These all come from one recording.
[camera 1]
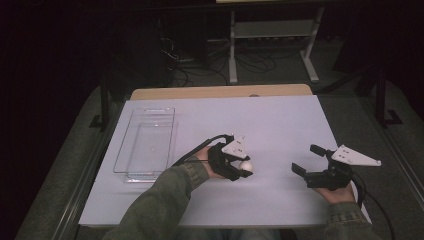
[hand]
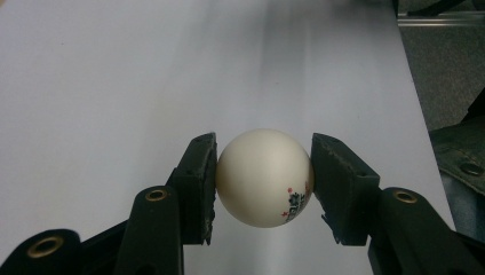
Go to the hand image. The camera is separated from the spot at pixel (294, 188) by 75 mm.
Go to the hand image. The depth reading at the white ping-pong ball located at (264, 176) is 75 mm.
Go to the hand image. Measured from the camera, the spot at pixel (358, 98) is 222 mm away.
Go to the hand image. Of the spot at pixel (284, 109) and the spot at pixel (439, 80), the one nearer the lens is the spot at pixel (284, 109).
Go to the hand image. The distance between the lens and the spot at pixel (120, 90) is 252 mm.
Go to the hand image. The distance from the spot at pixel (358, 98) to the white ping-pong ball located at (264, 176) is 183 mm.
